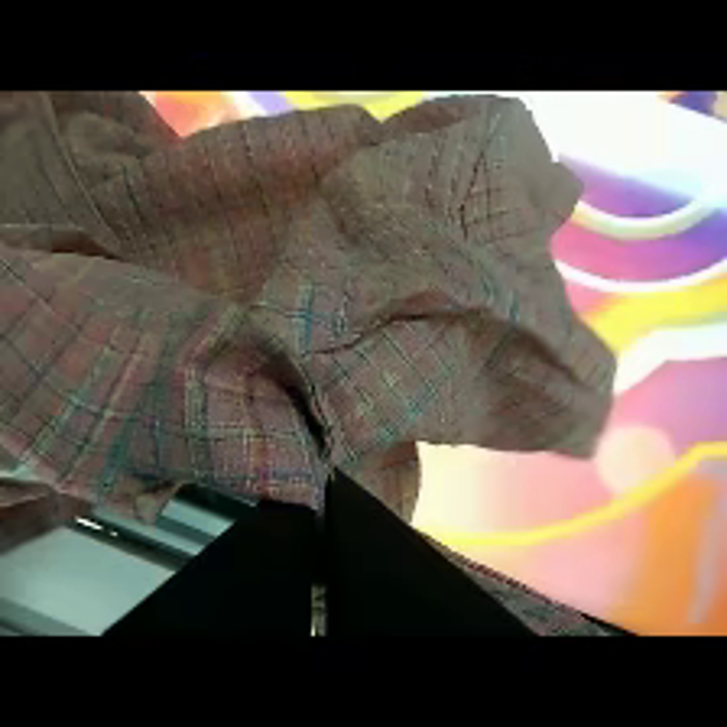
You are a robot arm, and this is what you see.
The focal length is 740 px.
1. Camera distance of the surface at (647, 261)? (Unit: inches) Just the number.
19
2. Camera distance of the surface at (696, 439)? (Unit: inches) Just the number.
19
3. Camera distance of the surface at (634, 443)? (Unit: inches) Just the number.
19
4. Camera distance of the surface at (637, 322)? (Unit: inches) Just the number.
19
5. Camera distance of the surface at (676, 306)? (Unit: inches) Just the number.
19
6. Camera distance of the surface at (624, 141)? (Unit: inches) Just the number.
19
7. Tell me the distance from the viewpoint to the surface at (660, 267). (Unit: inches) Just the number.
19
